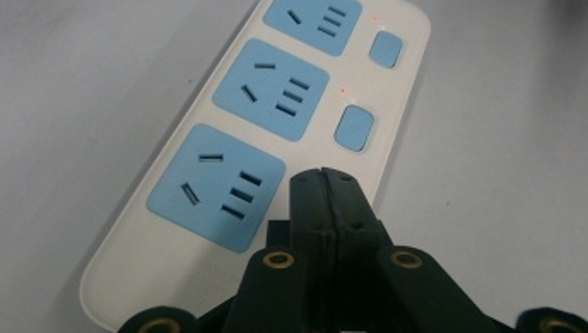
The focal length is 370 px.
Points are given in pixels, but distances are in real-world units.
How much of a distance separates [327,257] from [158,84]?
12.2 cm

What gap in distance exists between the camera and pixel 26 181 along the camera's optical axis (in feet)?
0.449

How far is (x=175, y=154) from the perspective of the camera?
4.72 inches

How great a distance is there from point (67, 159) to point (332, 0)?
0.126 meters

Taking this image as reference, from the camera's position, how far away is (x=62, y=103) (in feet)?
0.496

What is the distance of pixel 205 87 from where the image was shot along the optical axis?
13.2 centimetres

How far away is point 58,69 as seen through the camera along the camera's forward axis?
15.7 centimetres

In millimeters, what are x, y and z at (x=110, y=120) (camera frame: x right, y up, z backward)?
(-76, 19, -152)

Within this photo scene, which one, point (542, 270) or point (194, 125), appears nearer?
point (194, 125)

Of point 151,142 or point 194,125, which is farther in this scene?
point 151,142

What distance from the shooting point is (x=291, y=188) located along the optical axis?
93mm

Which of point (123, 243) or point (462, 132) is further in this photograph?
point (462, 132)

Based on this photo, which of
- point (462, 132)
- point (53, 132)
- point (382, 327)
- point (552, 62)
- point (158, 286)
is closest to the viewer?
point (382, 327)

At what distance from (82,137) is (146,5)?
73 millimetres

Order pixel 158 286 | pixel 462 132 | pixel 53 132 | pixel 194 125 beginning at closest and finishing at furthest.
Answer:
pixel 158 286
pixel 194 125
pixel 53 132
pixel 462 132

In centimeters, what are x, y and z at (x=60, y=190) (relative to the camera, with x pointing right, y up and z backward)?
(-8.9, -0.9, -13.8)

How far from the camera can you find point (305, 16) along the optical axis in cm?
15.3

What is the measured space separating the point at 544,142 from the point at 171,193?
0.184 metres

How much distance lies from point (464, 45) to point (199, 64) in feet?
0.469

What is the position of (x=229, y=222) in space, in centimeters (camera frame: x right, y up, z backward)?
(-2.0, -1.8, -11.5)

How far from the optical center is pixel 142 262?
0.347 ft

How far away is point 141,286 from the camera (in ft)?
0.339

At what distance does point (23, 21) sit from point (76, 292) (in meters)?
0.123
